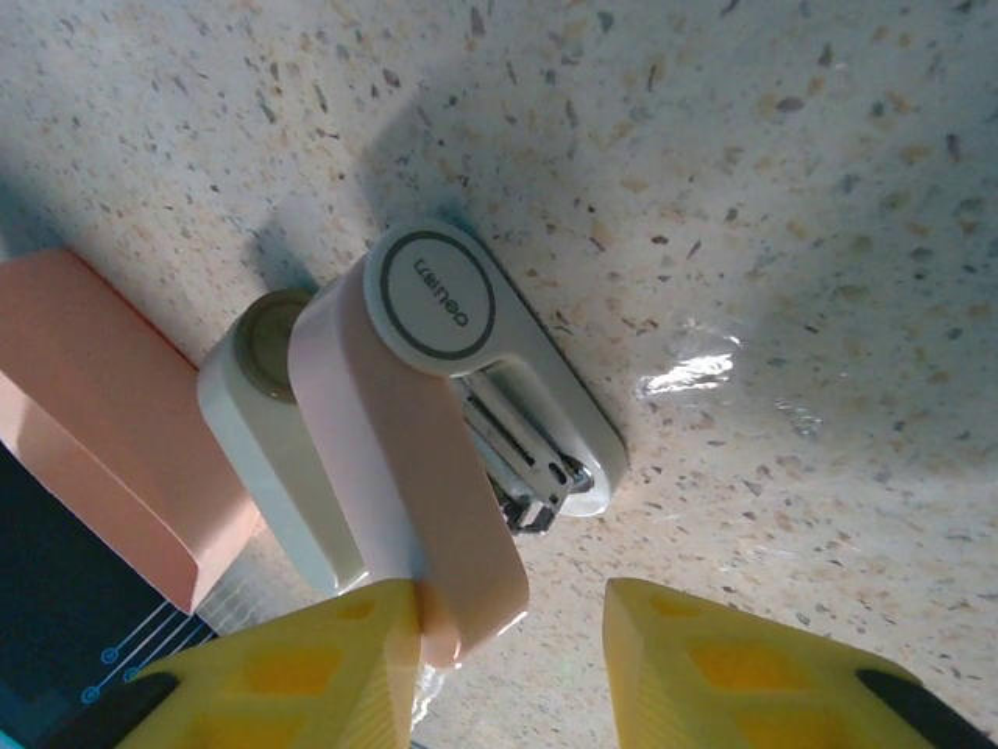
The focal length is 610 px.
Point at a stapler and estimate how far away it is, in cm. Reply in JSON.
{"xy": [459, 436], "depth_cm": 9.3}
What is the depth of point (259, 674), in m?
0.070
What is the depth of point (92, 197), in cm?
18.0
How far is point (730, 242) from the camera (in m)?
0.080
